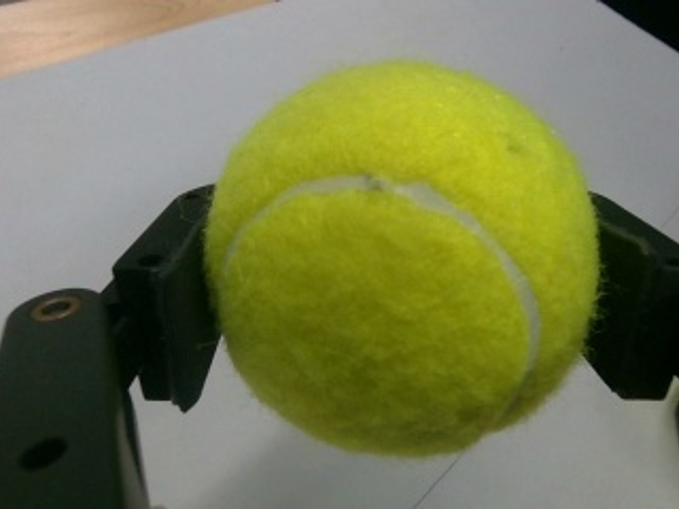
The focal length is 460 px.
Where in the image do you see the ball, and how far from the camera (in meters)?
[399, 255], 0.062 meters

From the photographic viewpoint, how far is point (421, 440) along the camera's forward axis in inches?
2.83

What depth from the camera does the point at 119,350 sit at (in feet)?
0.251

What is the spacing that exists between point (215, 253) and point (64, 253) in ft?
0.509

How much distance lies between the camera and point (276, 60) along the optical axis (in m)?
0.300

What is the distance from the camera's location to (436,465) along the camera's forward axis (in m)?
0.181

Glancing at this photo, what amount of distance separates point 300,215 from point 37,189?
20.4cm

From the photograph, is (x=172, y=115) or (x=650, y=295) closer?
(x=650, y=295)

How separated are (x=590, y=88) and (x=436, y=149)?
369mm

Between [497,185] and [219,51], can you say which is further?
[219,51]

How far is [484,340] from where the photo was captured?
2.52 inches

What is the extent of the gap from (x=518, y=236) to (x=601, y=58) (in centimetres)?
41.6

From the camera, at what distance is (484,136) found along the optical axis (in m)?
0.065

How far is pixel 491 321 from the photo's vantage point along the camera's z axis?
0.208 ft

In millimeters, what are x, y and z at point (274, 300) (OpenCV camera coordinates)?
(-10, 7, 70)

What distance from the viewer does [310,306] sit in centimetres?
6.8

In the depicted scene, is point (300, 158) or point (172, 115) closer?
point (300, 158)

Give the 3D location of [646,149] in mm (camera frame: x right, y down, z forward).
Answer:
(223, -76, 324)
